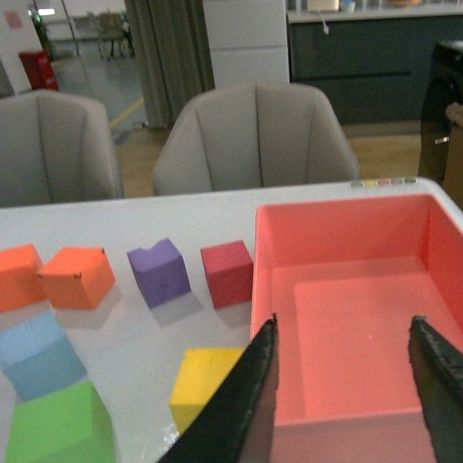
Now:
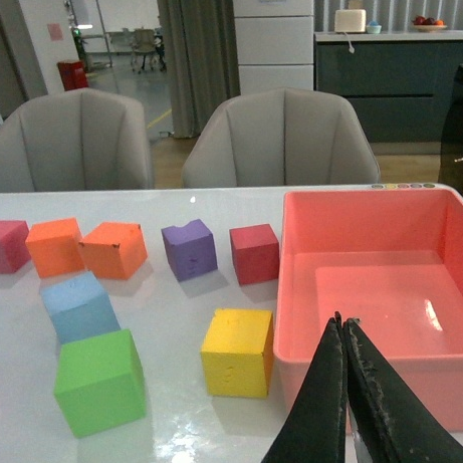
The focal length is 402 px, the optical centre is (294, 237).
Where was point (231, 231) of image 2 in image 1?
[202, 251]
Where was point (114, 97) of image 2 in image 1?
[74, 99]
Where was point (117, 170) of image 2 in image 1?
[82, 177]
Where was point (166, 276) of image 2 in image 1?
[136, 302]
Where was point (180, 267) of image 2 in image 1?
[149, 293]
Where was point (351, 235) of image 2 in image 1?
[330, 246]
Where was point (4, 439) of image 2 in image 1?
out of view
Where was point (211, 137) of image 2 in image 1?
[180, 138]
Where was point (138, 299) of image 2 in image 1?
[105, 332]
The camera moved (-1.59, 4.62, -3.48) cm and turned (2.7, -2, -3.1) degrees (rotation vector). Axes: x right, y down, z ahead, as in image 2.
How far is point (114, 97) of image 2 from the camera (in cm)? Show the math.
Same point in image 1: (74, 99)
Lens distortion: small
With the camera's turn undone = (74, 99) rotated by (-2.7, 2, 3.1) degrees = (102, 111)
Shift in y = 111 - 97 = 14 px
Pixels from centre = 111 - 237 = -126 px
Depth = (focal length × move down - pixels from centre × move ahead) / shift = (402 × 4.62 - (-126) × (-3.48)) / 14 = (1857.24 - 438.48) / 14 = 1418.76 / 14 = 101.3 cm
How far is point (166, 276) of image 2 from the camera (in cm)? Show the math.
Same point in image 1: (136, 302)
Lens distortion: small
With the camera's turn undone = (136, 302) rotated by (-2.7, 2, 3.1) degrees = (147, 312)
Shift in y = 312 - 276 = 36 px
Pixels from centre = 312 - 237 = 75 px
Depth = (focal length × move down - pixels from centre × move ahead) / shift = (402 × 4.62 - 75 × (-3.48)) / 36 = (1857.24 - (-261)) / 36 = 2118.24 / 36 = 58.8 cm
